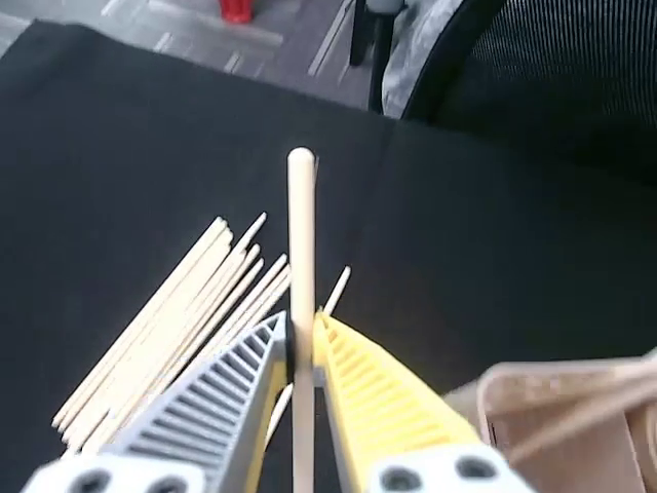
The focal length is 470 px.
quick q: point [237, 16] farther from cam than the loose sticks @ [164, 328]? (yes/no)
yes
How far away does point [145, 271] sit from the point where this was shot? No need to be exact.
38cm
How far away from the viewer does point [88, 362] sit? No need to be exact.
35cm
